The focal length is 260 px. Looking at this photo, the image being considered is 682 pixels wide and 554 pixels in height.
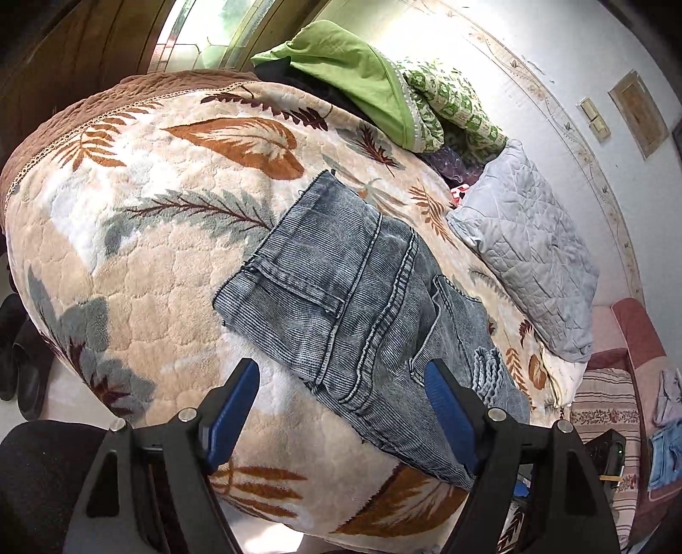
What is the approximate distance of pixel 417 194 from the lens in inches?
18.50

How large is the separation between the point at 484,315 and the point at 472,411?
287 millimetres

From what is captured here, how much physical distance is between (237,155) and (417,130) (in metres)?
0.414

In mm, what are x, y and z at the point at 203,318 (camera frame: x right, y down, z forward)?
(-81, 15, 141)

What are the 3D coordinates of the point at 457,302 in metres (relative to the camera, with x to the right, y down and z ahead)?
(0.143, 0.012, 0.296)

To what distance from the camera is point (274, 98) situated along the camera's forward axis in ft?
1.017

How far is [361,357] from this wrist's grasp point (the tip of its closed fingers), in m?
0.020

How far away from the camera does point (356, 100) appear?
404mm

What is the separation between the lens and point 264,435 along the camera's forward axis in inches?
5.27

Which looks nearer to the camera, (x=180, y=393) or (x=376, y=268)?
(x=180, y=393)

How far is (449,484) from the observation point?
184mm

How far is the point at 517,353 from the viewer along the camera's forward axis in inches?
17.72

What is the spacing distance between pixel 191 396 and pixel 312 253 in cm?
11.3

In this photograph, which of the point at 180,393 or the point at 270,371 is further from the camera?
the point at 270,371

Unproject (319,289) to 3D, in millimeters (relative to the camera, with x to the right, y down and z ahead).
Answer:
(-12, -2, 154)

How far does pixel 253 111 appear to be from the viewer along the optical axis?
277 millimetres

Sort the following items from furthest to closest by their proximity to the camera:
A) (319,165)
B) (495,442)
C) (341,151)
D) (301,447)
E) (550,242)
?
(550,242)
(341,151)
(319,165)
(301,447)
(495,442)

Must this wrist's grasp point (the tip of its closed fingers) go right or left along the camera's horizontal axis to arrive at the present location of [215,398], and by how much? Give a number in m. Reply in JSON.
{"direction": "left", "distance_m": 0.043}

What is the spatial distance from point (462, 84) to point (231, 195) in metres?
0.760

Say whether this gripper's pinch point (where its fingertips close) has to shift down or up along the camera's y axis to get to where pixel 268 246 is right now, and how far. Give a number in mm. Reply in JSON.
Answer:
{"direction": "up", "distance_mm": 63}

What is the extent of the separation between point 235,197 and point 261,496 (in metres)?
0.221

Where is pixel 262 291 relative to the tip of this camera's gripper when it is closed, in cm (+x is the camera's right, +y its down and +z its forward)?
(-4.3, -3.6, 1.0)

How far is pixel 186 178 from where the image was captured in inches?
6.71

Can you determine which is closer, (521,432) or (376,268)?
(521,432)

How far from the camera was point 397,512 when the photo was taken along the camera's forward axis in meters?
0.153

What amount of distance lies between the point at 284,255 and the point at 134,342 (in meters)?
0.106

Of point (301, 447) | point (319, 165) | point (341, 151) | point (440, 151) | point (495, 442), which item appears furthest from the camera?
point (440, 151)
